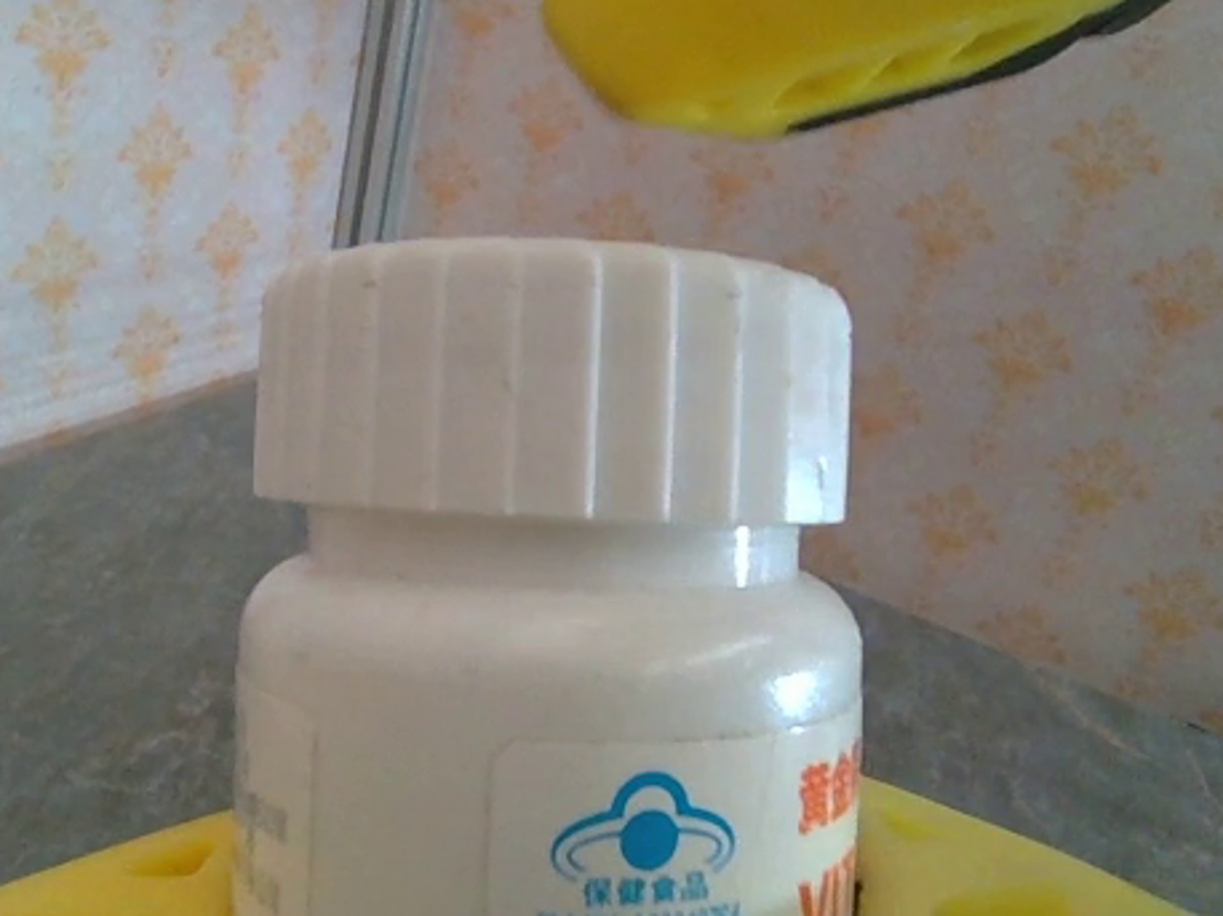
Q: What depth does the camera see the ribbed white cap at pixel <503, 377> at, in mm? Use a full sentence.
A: The ribbed white cap at pixel <503, 377> sits 56 millimetres from the camera.
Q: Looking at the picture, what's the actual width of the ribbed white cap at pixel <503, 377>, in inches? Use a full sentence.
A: To grasp the ribbed white cap at pixel <503, 377>, the gripper must open about 0.6 inches.
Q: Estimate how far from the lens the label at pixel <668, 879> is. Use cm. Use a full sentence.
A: From the lens, the label at pixel <668, 879> is about 5.5 centimetres away.
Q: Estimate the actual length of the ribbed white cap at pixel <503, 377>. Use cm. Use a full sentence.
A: Measured end to end, the ribbed white cap at pixel <503, 377> is approximately 3.7 centimetres.
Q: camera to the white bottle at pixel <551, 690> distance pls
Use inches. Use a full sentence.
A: Measured from the camera, the white bottle at pixel <551, 690> is 2.1 inches away.
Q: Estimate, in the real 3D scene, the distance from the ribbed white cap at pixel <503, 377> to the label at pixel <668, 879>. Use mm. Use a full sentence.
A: The direct distance between the ribbed white cap at pixel <503, 377> and the label at pixel <668, 879> works out to 28 millimetres.
